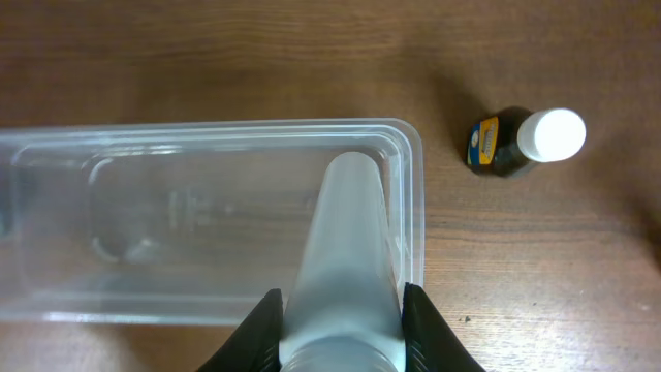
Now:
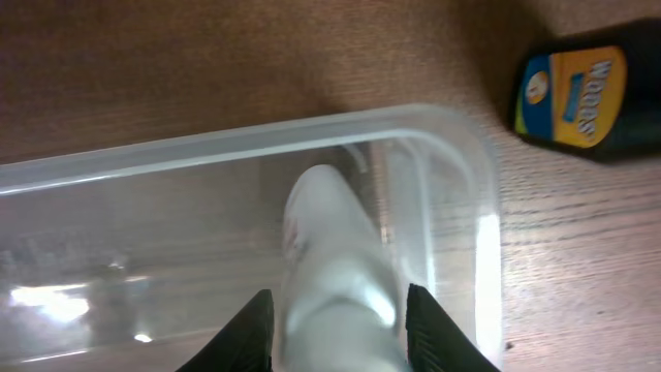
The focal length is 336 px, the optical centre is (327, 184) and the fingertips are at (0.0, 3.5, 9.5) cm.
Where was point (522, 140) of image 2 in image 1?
[470, 170]
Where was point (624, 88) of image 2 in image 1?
[497, 134]
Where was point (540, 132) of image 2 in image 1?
[475, 161]
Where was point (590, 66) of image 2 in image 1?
[490, 126]
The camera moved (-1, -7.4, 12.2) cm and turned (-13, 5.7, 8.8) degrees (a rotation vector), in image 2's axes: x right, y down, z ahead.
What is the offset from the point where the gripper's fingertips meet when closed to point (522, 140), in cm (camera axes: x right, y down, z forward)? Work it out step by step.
In image 1: (470, 170)
Lens distortion: small
Without the rotation = (470, 170) rotated by (13, -5.7, -8.8) degrees = (427, 74)
Disparity in x = 427 − 522 = -95 px
Pixels from centre = 427 − 327 = 100 px
Depth = (focal length × move right − pixels from centre × move ahead) / disparity = (336 × (-1) − 100 × 12.2) / (-95) = (-336 − 1220) / (-95) = -1556 / (-95) = 16.4 cm
Right of the camera = (x − centre x) × depth / focal length = (522 − 327) × 16.4 / 336 = 9.5 cm
Down from the camera = (y − centre y) × depth / focal length = (140 − 184) × 16.4 / 336 = -2.1 cm
Offset = (right, down, depth) − fingertips = (9.5, -2.1, 16.4) − (0.0, 3.5, 9.5) = (9.5, -5.6, 6.9) cm
If I closed now, would that point be between the fingertips? no
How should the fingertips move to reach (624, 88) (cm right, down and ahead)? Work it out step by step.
In image 1: (497, 134)
Lens distortion: small
Without the rotation = (497, 134) rotated by (13, -5.7, -8.8) degrees = (451, 32)
Disparity in x = 451 − 624 = -173 px
Pixels from centre = 451 − 327 = 124 px
Depth = (focal length × move right − pixels from centre × move ahead) / disparity = (336 × (-1) − 124 × 12.2) / (-173) = (-336 − 1512.8) / (-173) = -1848.8 / (-173) = 10.7 cm
Right of the camera = (x − centre x) × depth / focal length = (624 − 327) × 10.7 / 336 = 9.5 cm
Down from the camera = (y − centre y) × depth / focal length = (88 − 184) × 10.7 / 336 = -3.1 cm
Offset = (right, down, depth) − fingertips = (9.5, -3.1, 10.7) − (0.0, 3.5, 9.5) = (9.5, -6.6, 1.2) cm
If I closed now, would that point be between the fingertips? no
